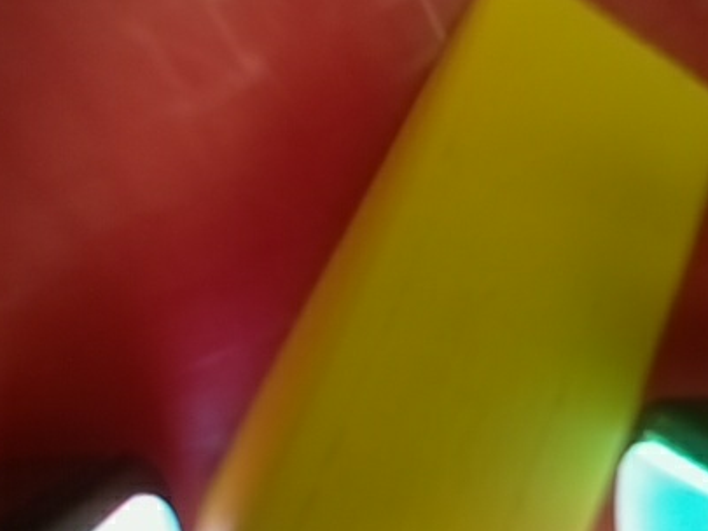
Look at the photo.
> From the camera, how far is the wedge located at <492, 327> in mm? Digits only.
71
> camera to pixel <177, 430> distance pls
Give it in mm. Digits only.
76
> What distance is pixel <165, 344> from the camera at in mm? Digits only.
74
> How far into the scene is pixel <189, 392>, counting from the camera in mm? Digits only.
75
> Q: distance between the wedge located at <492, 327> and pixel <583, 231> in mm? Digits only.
17
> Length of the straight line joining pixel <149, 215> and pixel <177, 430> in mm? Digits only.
28
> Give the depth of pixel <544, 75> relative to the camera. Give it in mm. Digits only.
70
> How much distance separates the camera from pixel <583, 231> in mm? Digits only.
72
